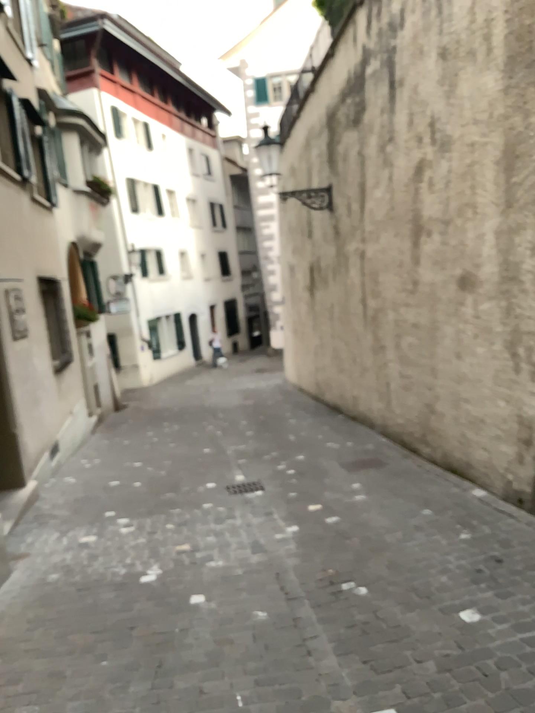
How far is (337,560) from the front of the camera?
3848 millimetres

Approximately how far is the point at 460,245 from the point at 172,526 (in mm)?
3183

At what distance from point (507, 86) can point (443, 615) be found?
3.29m

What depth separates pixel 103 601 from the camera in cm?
356

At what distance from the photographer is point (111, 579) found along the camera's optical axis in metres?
3.90

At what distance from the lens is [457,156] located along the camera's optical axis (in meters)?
4.53

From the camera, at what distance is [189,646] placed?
2963 mm

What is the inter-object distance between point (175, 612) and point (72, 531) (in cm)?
196

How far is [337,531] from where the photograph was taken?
435cm

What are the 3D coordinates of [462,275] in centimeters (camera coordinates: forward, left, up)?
(462, -148, 60)

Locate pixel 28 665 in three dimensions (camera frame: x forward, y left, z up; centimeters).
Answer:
(289, 115, -149)

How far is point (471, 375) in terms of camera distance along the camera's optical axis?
4668mm

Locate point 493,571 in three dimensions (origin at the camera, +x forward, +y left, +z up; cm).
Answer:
(335, -124, -120)

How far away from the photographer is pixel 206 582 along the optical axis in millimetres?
3734

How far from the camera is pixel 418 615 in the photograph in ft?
9.80

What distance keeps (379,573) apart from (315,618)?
59cm
